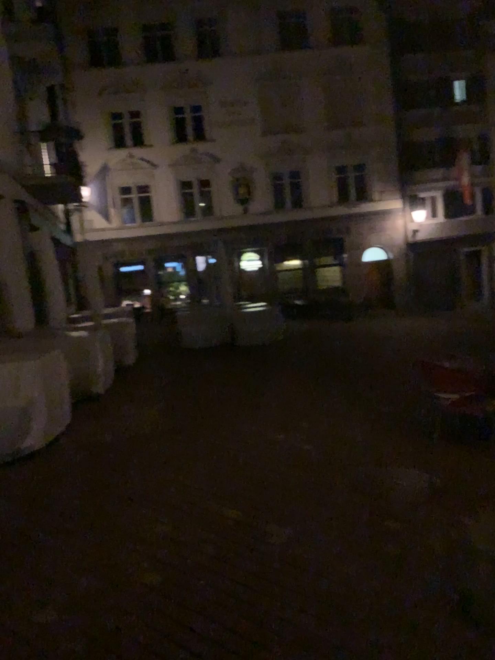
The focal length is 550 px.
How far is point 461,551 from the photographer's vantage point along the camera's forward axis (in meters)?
3.06

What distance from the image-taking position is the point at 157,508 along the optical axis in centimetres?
392

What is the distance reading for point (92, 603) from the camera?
9.10 ft

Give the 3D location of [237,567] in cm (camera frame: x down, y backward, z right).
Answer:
(137, -310, -5)

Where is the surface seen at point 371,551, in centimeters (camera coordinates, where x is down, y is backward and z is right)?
(133, -322, 73)

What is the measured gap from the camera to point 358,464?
4691mm

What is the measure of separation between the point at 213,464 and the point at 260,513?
106 cm

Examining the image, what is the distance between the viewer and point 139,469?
470cm

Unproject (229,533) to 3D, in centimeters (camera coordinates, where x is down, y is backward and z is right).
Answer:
(134, -351, -11)

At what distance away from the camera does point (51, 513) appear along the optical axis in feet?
12.8

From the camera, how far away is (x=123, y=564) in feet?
10.3

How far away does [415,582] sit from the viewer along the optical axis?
2877 millimetres

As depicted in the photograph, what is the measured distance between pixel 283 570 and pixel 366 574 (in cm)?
45

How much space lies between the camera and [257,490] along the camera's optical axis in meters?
4.21
